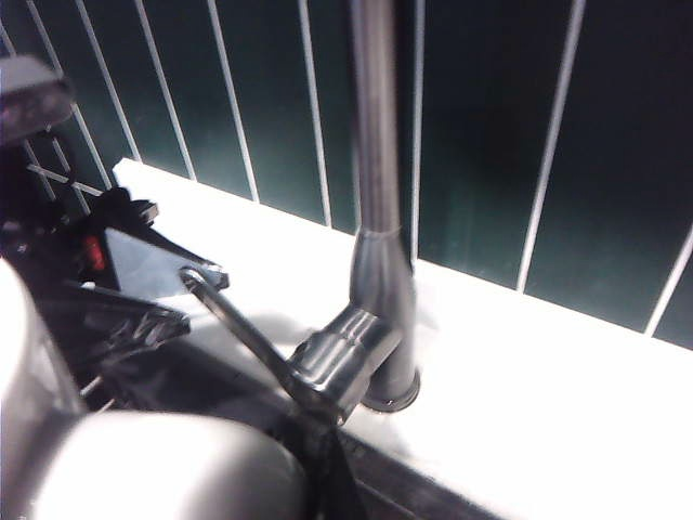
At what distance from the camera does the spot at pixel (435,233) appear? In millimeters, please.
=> 343
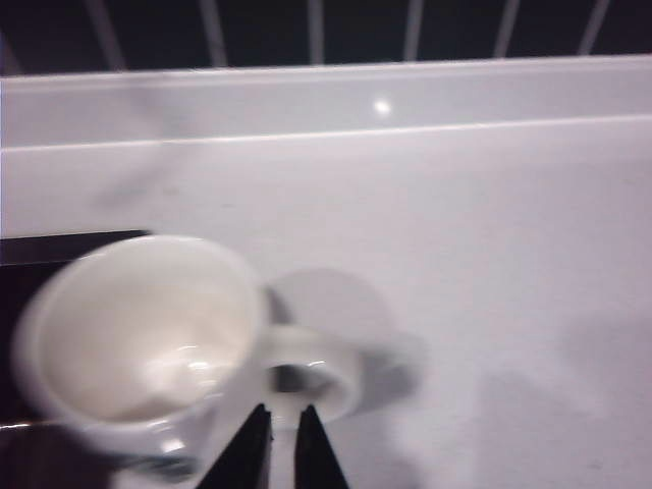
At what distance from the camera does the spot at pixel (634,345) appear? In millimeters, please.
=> 275
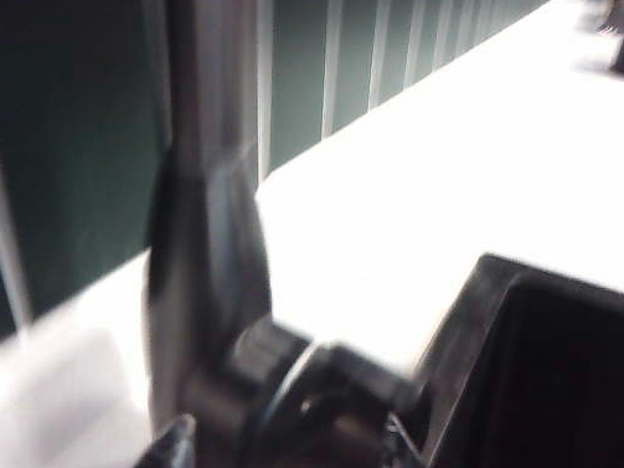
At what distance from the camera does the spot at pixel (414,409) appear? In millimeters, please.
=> 150
